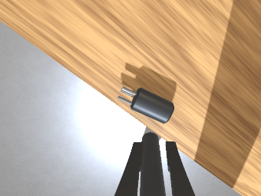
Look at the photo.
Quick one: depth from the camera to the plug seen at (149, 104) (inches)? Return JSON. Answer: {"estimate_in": 8.9}
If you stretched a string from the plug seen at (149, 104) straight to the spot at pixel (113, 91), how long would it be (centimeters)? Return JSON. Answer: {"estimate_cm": 5.2}
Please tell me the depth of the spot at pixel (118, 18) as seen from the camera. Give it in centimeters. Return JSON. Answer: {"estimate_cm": 22.7}
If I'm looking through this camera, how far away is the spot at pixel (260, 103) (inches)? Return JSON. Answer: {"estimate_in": 9.5}
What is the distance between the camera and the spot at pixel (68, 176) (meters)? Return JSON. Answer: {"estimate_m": 1.114}
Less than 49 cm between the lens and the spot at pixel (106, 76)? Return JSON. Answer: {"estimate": true}
